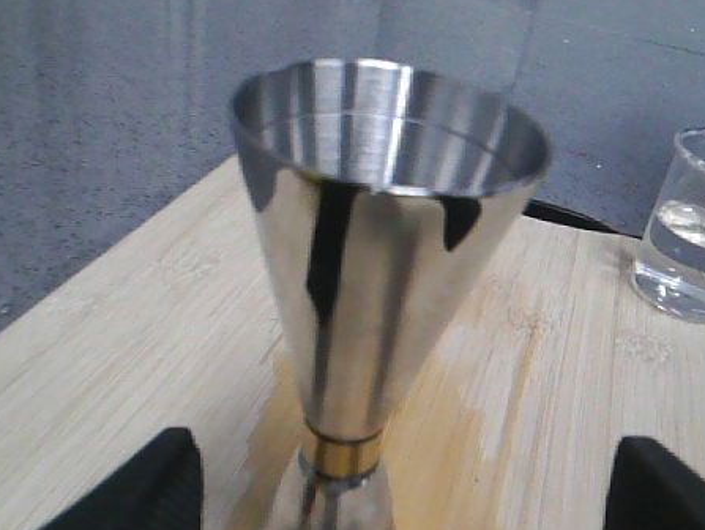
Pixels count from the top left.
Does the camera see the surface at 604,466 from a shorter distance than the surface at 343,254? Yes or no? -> no
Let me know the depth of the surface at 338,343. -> around 114 millimetres
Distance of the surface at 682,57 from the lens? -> around 689 millimetres
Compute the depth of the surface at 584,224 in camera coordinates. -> around 363 millimetres
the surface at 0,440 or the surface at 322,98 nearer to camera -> the surface at 322,98
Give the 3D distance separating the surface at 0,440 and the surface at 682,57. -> around 663 millimetres
